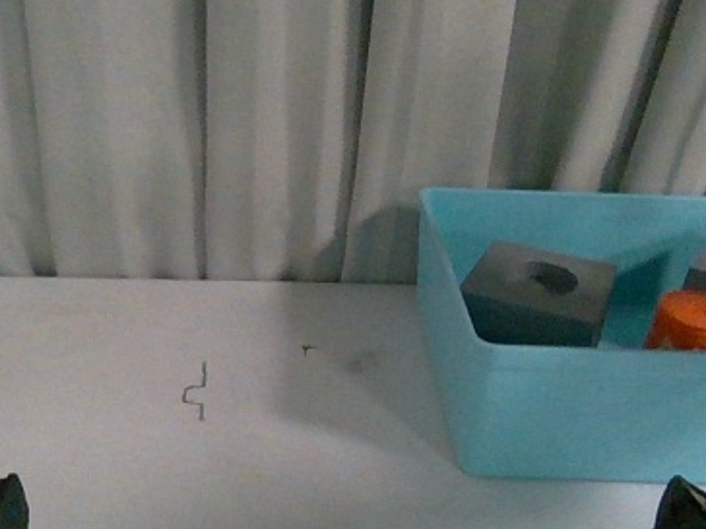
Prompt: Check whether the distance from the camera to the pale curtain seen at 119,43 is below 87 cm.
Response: yes

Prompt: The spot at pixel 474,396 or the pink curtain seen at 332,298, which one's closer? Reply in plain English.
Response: There isn't a pink curtain in this view.

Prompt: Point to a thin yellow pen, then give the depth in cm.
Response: I can't see the thin yellow pen here.

